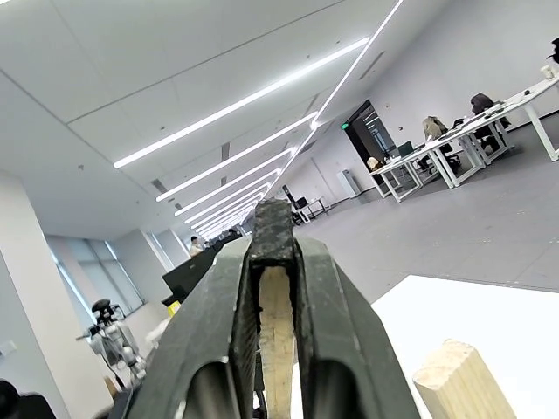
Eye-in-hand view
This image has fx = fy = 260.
Of the two, point (409, 311) and point (309, 251), which is closest to the camera? point (309, 251)
Along the optical axis, what's the offset from point (412, 343) to point (42, 46), in centimeters? approx. 119.9 centimetres
Is point (493, 292) out past 100 centimetres from the camera? no
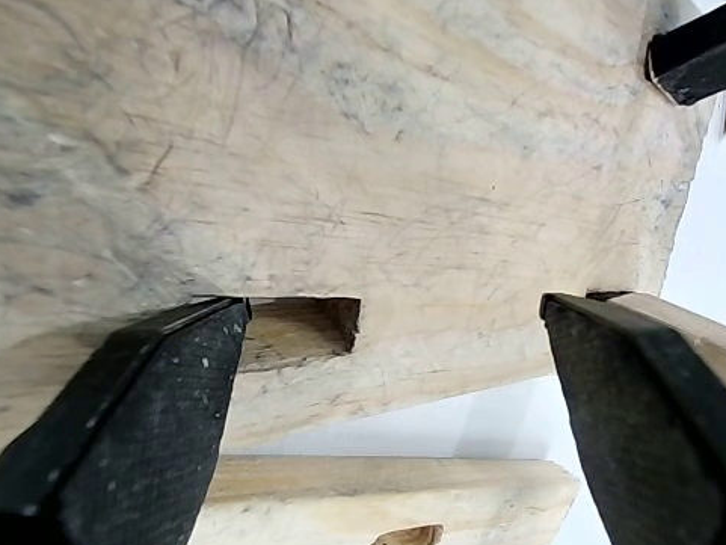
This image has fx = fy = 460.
Of the two, point (98, 305) and point (450, 130), which is closest to the camera? point (98, 305)
Is point (347, 378) out past 20 centimetres from the camera? no
